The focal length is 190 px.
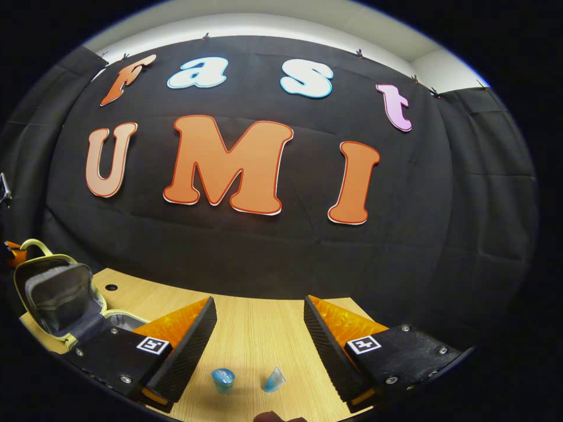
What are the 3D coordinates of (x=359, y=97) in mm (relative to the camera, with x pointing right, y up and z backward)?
(302, 468, -521)

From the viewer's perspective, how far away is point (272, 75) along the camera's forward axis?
0.476 meters

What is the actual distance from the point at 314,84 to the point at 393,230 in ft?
2.148

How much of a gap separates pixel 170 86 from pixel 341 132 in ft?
2.024

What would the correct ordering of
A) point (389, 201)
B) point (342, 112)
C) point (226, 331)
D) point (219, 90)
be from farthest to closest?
point (389, 201) → point (342, 112) → point (219, 90) → point (226, 331)

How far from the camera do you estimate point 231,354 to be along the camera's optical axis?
1.046ft

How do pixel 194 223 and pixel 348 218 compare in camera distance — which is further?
pixel 348 218

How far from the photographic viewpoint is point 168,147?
1.521 feet

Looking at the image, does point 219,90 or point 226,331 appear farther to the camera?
point 219,90

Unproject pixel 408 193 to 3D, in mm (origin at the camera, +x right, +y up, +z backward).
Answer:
(498, 81, -608)

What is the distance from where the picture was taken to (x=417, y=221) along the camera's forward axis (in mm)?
635

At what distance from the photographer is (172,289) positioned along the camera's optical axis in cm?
55.3

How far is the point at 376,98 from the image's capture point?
0.529 m

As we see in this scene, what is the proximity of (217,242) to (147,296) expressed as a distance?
1.163ft

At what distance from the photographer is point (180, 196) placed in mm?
491

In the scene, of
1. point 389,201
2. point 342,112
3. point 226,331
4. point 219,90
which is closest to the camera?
point 226,331

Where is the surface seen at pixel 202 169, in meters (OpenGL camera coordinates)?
(-0.221, 0.135, -0.486)

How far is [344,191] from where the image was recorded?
56.3 centimetres

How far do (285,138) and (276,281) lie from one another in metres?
0.517

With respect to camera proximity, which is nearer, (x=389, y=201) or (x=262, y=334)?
(x=262, y=334)

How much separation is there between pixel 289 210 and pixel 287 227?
0.191ft

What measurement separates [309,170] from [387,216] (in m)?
0.352

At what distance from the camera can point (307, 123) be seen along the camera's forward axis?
0.512m
